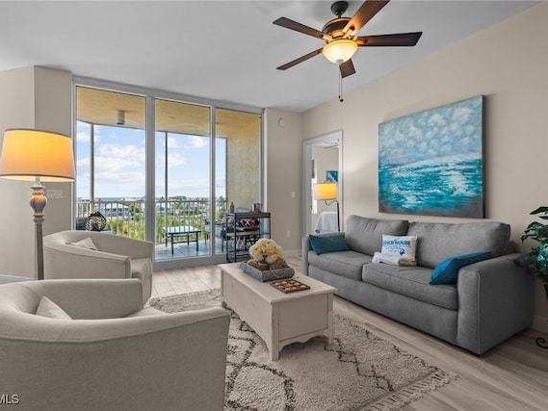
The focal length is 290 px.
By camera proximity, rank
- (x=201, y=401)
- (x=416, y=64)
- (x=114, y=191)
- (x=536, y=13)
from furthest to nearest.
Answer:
(x=114, y=191) → (x=416, y=64) → (x=536, y=13) → (x=201, y=401)

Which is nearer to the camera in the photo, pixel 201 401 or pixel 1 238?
pixel 201 401

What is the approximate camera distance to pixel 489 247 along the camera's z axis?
8.22 feet

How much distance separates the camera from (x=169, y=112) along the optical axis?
15.0 ft

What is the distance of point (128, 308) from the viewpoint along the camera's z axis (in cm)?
155

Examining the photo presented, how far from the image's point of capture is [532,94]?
2611mm

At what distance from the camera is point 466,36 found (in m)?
3.02

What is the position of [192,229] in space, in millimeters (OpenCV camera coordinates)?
(-1396, 407, 4854)

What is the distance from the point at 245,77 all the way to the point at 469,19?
2460 millimetres

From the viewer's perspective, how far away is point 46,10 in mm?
2391

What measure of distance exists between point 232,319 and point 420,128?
2.92 metres

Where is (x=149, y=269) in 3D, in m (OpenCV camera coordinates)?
(-1.24, 0.64, 2.82)

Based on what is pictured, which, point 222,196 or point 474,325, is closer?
point 474,325

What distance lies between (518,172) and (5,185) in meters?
5.62

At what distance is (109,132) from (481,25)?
462cm

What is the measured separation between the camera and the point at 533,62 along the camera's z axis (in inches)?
102

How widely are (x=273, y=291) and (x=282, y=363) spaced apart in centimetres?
47

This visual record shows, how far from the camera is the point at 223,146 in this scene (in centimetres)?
506

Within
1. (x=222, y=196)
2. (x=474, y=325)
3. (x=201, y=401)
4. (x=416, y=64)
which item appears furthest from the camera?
(x=222, y=196)

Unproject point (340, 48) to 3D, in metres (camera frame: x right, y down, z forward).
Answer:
(0.51, -1.22, 2.27)

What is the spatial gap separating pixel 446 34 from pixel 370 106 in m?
1.27

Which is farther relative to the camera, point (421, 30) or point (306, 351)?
point (421, 30)

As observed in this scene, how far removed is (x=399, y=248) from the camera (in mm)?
3006
